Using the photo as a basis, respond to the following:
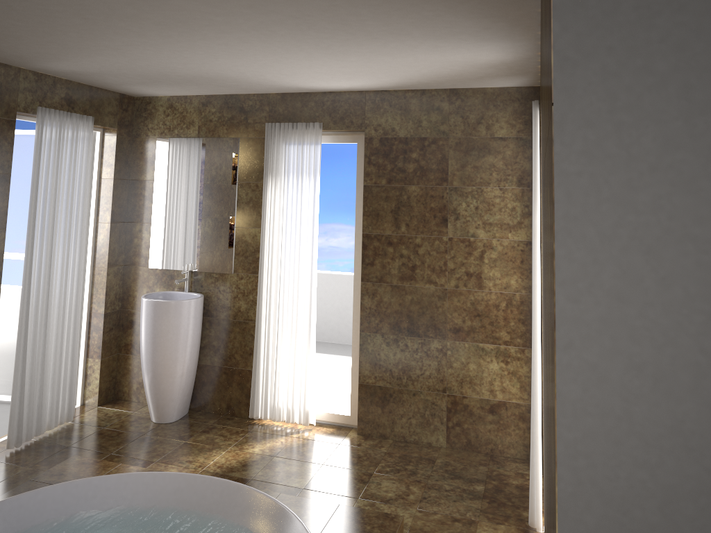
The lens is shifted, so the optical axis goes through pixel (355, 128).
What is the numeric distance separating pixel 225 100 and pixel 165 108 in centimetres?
57

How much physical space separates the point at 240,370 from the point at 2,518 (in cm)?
195

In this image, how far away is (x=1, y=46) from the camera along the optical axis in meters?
3.45

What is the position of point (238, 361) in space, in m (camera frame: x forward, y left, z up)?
(4.62, 0.90, -1.80)

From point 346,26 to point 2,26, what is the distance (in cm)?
173

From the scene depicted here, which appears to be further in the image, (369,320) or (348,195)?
(348,195)

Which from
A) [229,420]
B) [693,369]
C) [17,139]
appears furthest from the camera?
[17,139]

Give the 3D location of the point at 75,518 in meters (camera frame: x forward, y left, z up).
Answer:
(2.95, 1.38, -1.92)

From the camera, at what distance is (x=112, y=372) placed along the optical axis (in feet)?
16.0

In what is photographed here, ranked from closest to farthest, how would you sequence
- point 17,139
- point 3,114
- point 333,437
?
point 3,114, point 333,437, point 17,139

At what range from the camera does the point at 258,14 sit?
8.80ft

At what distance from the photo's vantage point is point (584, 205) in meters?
0.47

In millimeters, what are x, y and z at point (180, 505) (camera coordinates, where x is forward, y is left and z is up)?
(3097, 905, -1947)

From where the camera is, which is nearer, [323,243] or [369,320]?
[369,320]

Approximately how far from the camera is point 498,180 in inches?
166

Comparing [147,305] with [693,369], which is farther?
[147,305]

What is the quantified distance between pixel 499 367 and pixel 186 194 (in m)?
2.73

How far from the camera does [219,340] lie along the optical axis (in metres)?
4.69

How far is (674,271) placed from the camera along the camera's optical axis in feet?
1.47

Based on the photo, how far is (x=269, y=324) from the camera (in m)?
4.53

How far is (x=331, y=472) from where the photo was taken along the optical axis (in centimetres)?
370

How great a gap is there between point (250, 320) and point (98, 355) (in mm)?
1277

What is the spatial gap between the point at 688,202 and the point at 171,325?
14.6 ft
